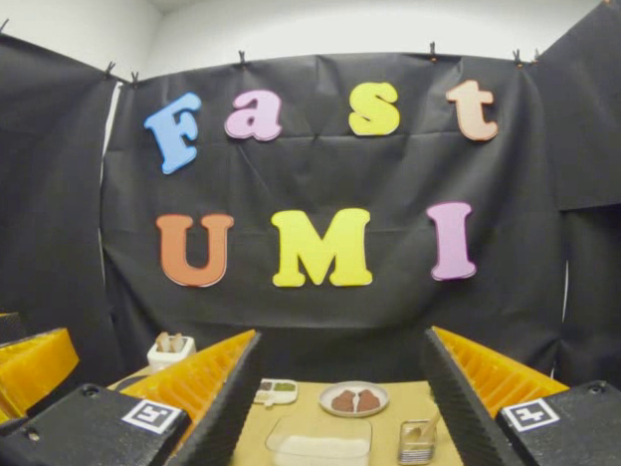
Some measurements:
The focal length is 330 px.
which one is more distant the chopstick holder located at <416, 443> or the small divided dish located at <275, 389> small divided dish
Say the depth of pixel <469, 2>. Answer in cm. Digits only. 150.0
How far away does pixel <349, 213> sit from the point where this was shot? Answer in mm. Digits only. 1139
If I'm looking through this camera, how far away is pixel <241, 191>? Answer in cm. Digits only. 117.7
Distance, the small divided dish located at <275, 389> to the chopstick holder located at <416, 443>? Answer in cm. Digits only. 53.0
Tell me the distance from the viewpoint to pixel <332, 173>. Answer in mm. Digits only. 1151
